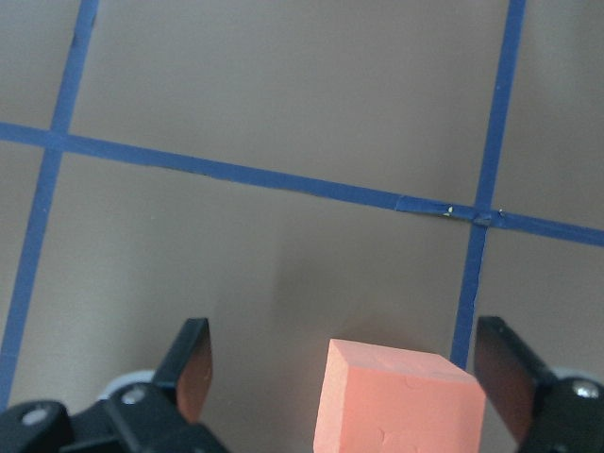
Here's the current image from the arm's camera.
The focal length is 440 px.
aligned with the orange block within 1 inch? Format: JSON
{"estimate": false}
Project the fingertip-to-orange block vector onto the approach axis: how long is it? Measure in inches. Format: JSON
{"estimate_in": 0.8}
